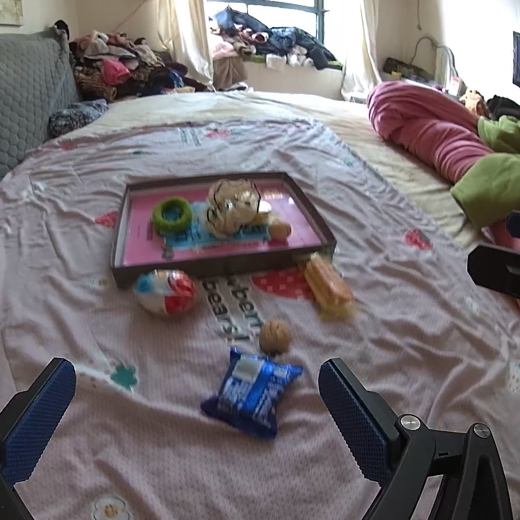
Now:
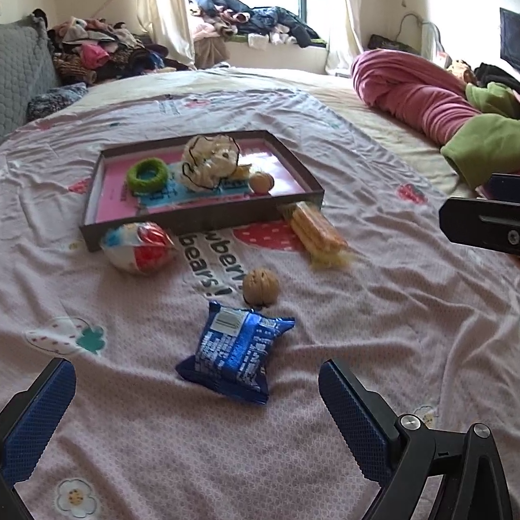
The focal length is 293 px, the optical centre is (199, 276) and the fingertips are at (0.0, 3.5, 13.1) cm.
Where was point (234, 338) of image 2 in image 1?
[251, 385]
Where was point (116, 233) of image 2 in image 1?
[147, 279]
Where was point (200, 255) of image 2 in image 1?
[221, 300]
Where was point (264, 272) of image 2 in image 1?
[279, 324]
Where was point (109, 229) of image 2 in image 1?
[140, 274]
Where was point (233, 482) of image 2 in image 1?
[244, 500]
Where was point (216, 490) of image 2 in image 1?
[231, 507]
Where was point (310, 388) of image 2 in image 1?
[311, 426]
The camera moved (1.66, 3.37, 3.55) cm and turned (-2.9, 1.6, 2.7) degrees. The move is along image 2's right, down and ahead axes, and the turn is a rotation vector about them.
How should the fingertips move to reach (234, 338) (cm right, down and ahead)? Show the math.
In image 1: (251, 385)
Lens distortion: too large to triangulate
Depth ~ 20.6 cm
Right of the camera = (x - centre x) * depth / focal length = (234 - 199) * 20.6 / 293 = 2.5 cm
Down from the camera = (y - centre y) * depth / focal length = (338 - 276) * 20.6 / 293 = 4.4 cm
From the fingertips = (right, down, depth) - fingertips = (2.5, 4.4, 20.6) - (0.0, 3.5, 13.1) = (2.5, 0.9, 7.5) cm
Would the fingertips close on that exact spot? no
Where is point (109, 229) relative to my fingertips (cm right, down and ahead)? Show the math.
In image 1: (140, 274)
Lens distortion: too large to triangulate
Depth ~ 31.9 cm
Right of the camera ~ -10.3 cm
Down from the camera ~ -5.4 cm
From the fingertips = (right, down, depth) - fingertips = (-10.3, -5.4, 31.9) - (0.0, 3.5, 13.1) = (-10.3, -8.9, 18.8) cm
Would the fingertips close on that exact spot? no
